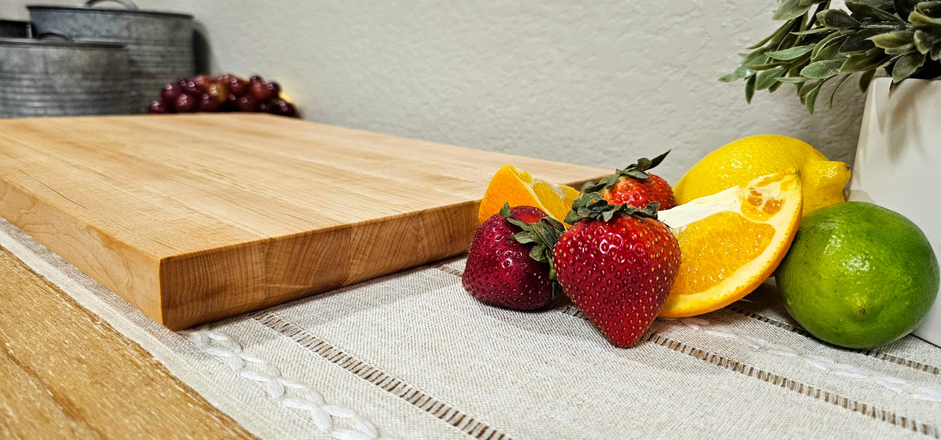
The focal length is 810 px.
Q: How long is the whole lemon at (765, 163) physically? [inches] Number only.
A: 2.7
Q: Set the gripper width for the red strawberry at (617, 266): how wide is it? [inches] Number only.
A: 1.7
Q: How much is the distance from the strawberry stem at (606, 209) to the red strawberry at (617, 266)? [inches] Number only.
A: 0.8
